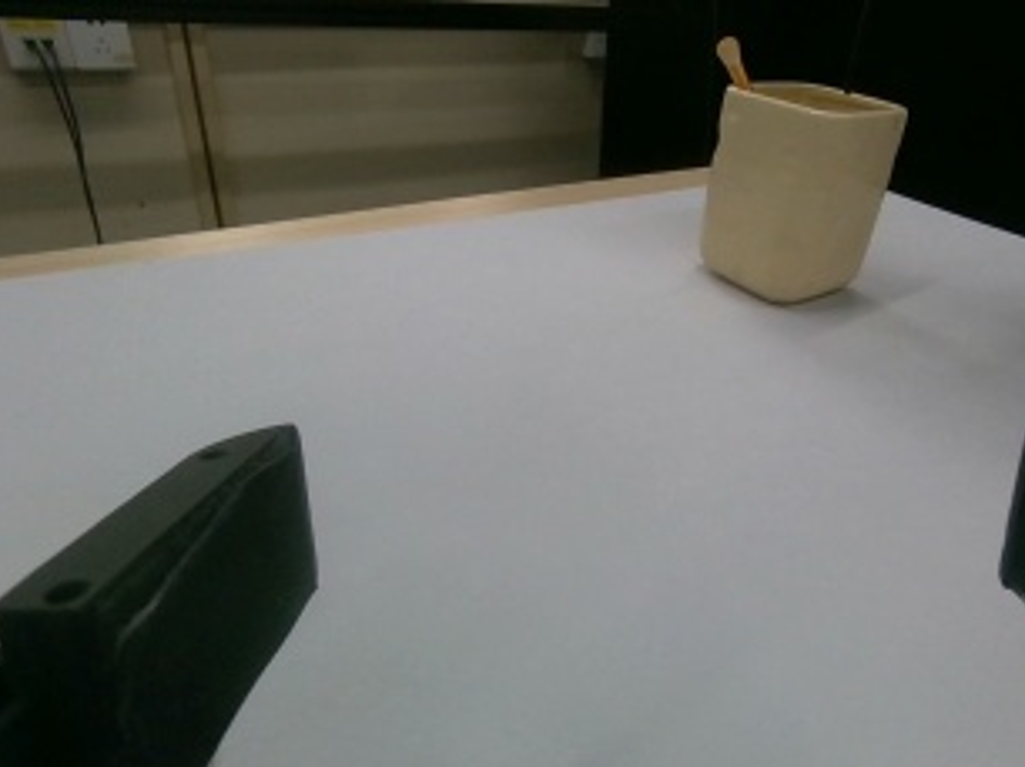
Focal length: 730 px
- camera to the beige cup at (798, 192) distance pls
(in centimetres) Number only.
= 39.2
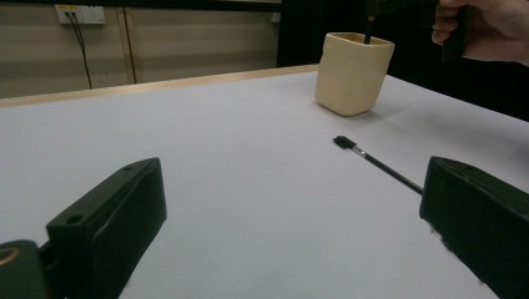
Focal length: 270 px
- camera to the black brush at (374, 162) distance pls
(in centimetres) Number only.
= 31.8
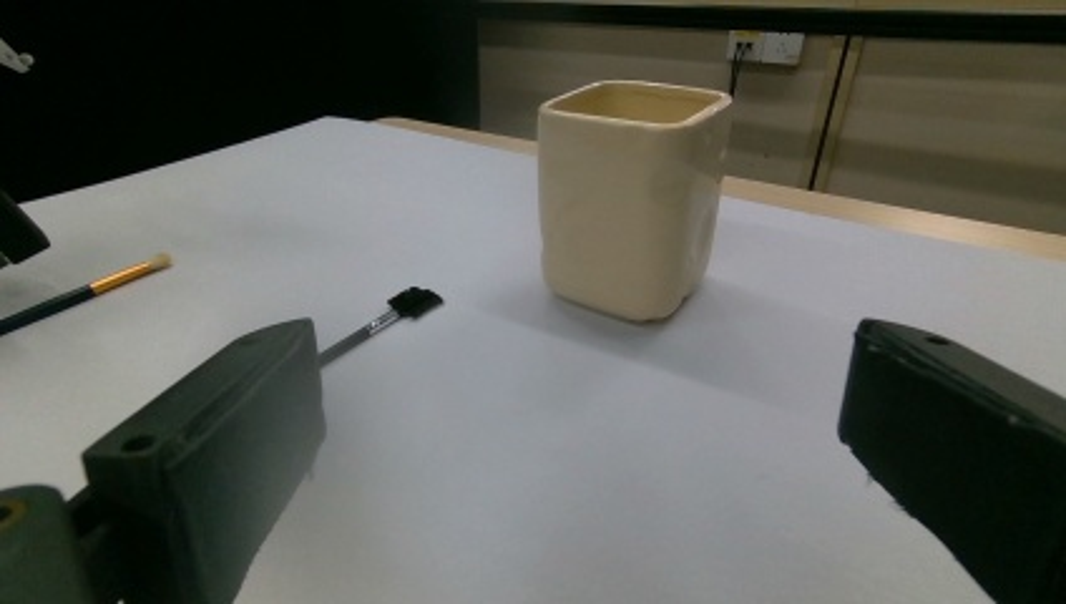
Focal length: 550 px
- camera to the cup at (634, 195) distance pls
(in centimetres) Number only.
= 25.7
